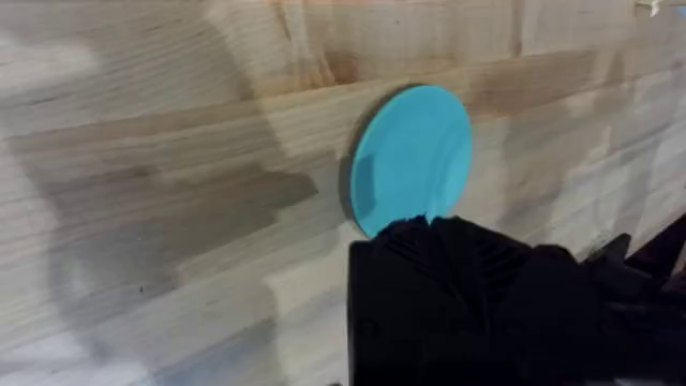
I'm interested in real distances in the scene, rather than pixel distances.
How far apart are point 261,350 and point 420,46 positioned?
22.3cm

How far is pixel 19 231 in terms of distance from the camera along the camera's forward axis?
16.0 centimetres

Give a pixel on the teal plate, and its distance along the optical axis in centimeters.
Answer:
(413, 159), 27.4 centimeters

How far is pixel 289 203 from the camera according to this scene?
0.762 ft

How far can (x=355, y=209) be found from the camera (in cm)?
25.5

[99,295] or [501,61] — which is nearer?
[99,295]

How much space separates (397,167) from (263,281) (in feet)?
0.379

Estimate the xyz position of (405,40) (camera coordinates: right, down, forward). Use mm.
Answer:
(41, -98, 244)

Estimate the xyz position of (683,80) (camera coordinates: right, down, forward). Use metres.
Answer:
(0.477, -0.161, 0.543)

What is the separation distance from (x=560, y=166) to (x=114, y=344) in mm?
423

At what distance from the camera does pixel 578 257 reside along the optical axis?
1.740 ft

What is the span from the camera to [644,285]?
498 mm

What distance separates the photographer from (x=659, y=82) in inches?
19.49

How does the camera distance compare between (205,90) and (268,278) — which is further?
(268,278)

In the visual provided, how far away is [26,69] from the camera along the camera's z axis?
0.146 m

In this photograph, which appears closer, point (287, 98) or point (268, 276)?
point (287, 98)

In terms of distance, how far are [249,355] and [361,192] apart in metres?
0.128

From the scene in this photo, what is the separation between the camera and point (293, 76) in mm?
208
